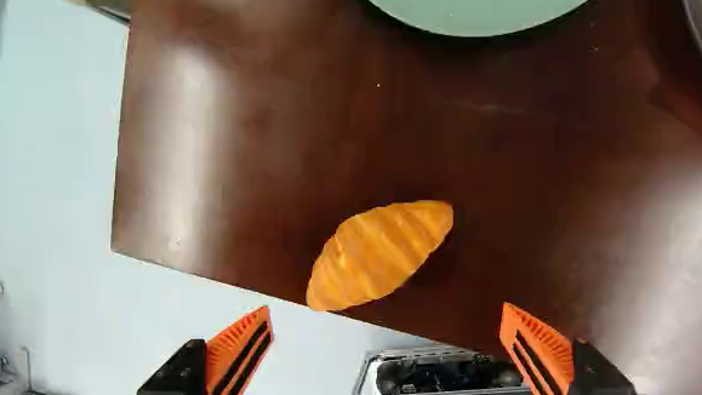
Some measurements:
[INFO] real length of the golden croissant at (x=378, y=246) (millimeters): 116
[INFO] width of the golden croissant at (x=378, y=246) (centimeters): 7
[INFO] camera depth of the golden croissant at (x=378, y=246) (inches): 9
